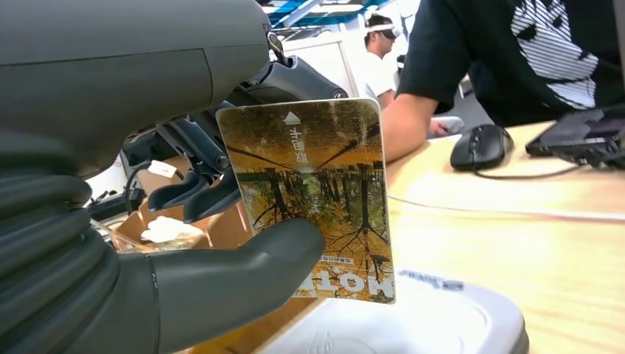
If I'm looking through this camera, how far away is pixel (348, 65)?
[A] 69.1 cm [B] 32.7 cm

A

